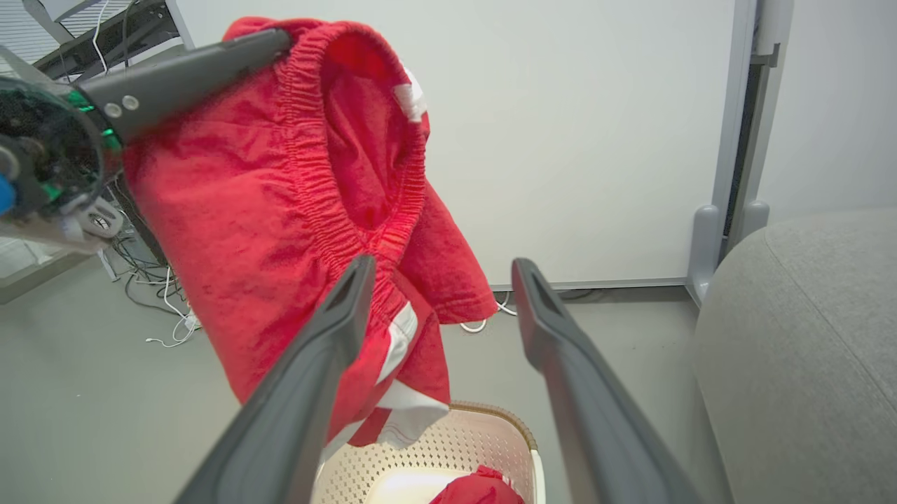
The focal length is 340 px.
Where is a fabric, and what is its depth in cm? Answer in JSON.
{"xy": [278, 184], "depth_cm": 13.5}
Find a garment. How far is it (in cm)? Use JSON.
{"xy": [490, 485], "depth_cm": 39.7}
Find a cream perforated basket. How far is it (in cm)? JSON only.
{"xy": [372, 474], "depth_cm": 52.5}
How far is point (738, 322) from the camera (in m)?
0.346
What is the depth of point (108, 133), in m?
0.109
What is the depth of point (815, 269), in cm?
29.3
